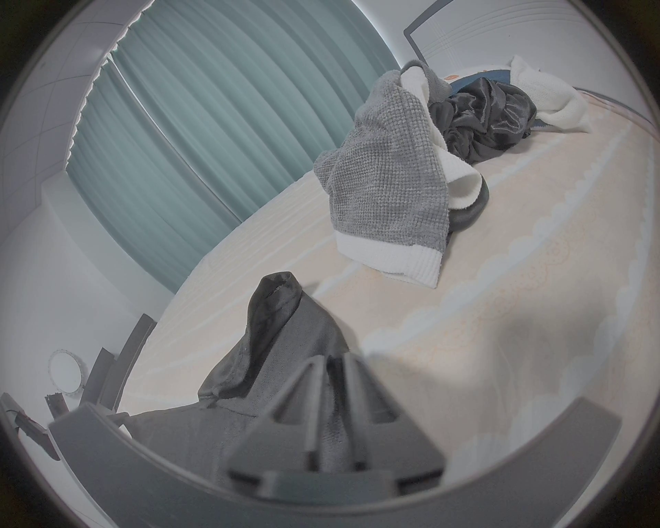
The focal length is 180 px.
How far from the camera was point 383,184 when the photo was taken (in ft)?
0.418

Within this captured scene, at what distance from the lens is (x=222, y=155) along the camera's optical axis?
3.584ft

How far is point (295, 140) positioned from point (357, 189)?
1282 millimetres

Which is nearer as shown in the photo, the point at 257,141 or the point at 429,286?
the point at 429,286

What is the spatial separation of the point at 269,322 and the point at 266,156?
4.509ft

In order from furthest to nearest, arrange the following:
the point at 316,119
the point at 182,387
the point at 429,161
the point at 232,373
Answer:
the point at 316,119 → the point at 182,387 → the point at 232,373 → the point at 429,161

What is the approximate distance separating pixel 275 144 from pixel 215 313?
126.9 centimetres

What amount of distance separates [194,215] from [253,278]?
1.613 metres

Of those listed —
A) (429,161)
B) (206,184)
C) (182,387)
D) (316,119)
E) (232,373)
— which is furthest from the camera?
(206,184)

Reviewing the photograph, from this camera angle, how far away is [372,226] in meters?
0.142

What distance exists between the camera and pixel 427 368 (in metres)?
0.077

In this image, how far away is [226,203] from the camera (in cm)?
133.8

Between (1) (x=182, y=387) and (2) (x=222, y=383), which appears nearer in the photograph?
(2) (x=222, y=383)

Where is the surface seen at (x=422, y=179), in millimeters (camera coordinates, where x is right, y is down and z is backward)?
(64, -58, -108)

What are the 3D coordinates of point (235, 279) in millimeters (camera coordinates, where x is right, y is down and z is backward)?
(-193, 30, -342)

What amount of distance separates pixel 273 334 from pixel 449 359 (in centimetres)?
13.0

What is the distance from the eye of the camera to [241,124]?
984 mm

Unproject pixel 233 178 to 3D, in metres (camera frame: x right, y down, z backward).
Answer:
(-0.759, -0.678, -1.217)

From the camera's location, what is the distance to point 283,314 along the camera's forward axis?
15.2 centimetres

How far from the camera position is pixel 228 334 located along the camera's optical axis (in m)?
0.210

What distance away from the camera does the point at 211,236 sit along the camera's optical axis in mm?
1514

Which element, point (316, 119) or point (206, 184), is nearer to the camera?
point (316, 119)

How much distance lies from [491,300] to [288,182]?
56.55 inches
